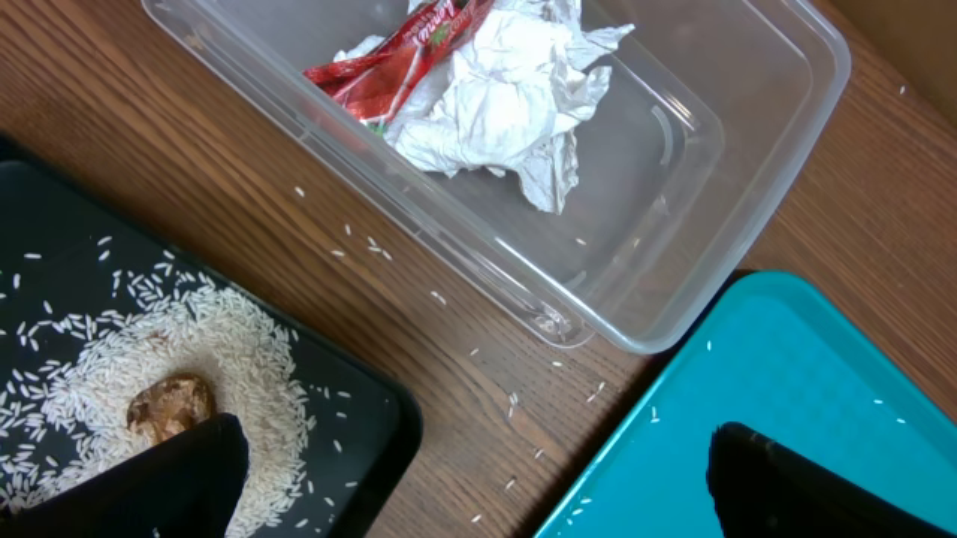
The side of the gripper that the teal tray at (779, 371) is on is the right.
Only counting the approach direction, the brown chunk is forward of the fingertip plane by 11 cm.
Measured against the claw, the red wrapper at (370, 82) lies left.
